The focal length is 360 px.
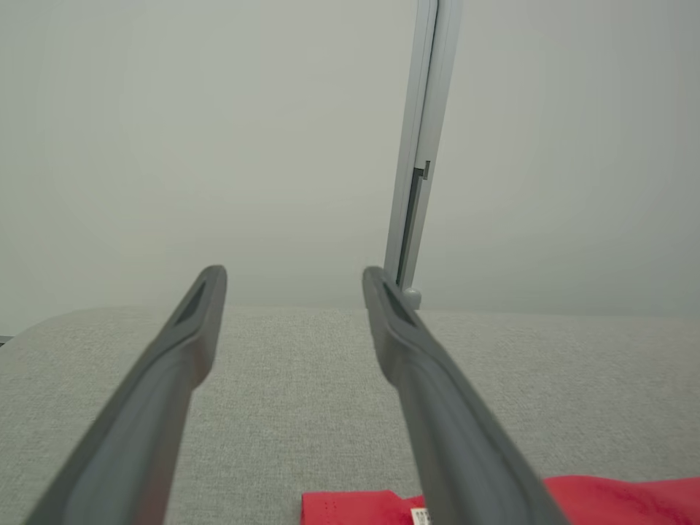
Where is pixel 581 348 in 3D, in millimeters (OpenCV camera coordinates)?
(239, 90, 402)

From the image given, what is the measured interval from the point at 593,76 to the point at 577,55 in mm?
49

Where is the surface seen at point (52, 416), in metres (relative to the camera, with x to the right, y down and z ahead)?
(-0.234, 0.123, 0.253)

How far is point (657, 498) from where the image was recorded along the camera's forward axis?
24.0cm

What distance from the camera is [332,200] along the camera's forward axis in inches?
26.99

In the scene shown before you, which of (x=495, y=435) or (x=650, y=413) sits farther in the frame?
(x=650, y=413)

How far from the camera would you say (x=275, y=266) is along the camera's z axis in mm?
733

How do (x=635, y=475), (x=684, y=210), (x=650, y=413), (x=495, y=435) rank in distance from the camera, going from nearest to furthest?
(x=495, y=435), (x=635, y=475), (x=650, y=413), (x=684, y=210)

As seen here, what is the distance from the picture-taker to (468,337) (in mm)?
404

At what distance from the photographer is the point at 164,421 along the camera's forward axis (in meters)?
0.059

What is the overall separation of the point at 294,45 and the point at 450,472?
2.130 ft

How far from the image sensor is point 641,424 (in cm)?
30.4

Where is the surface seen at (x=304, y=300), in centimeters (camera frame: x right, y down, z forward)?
(-10.0, 8.2, 77.1)

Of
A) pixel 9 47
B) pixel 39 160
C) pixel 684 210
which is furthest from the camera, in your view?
pixel 684 210

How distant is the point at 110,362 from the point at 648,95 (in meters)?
0.891

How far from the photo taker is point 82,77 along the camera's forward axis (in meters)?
0.556

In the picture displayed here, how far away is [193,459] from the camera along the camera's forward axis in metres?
0.233

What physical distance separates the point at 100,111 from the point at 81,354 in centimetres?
48.5

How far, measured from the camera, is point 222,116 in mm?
605

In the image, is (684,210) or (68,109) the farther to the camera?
(684,210)

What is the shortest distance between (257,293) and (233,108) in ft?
1.225

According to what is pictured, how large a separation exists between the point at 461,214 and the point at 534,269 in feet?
0.667
